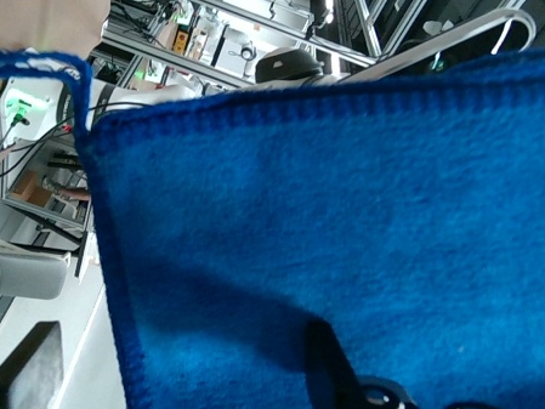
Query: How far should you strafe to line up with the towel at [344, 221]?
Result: Right by 0.048 m.
